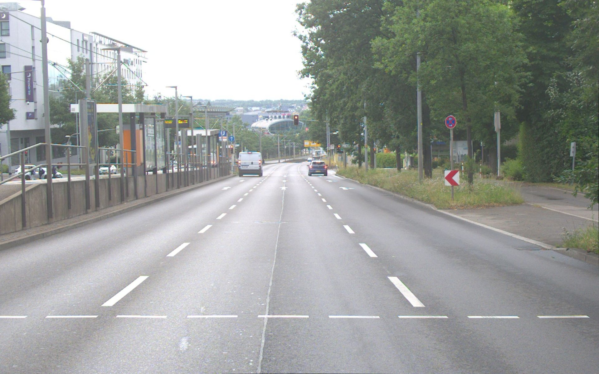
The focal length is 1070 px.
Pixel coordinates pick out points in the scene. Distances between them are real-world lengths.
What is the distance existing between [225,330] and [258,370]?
1.91 meters

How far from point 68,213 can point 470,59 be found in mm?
16141

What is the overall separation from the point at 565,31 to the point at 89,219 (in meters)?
29.5

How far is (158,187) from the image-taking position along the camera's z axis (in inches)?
1664

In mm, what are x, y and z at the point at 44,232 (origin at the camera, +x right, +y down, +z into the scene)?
(-5179, 999, 21839)

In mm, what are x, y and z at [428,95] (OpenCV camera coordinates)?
(5351, -3574, 43808)

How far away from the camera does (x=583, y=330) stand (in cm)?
1011

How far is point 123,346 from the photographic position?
902 centimetres

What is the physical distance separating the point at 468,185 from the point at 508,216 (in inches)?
274

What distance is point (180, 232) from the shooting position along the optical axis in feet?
76.7

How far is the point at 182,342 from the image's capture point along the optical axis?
9281 millimetres

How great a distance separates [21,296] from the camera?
12.3m

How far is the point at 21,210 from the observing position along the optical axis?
21.6 metres

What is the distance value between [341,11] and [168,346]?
119 feet

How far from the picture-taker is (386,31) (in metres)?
44.3

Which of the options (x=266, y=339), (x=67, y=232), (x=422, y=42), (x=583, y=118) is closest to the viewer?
(x=266, y=339)

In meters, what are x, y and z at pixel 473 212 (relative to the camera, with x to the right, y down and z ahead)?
(5.19, 0.87, 31.57)

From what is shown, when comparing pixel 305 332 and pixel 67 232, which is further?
pixel 67 232

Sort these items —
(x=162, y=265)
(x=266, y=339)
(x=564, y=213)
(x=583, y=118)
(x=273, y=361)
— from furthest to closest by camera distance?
(x=583, y=118)
(x=564, y=213)
(x=162, y=265)
(x=266, y=339)
(x=273, y=361)

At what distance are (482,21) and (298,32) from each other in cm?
1339

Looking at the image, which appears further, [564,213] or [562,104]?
[562,104]

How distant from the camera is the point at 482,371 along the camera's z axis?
7969 mm

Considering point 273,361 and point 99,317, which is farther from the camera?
point 99,317
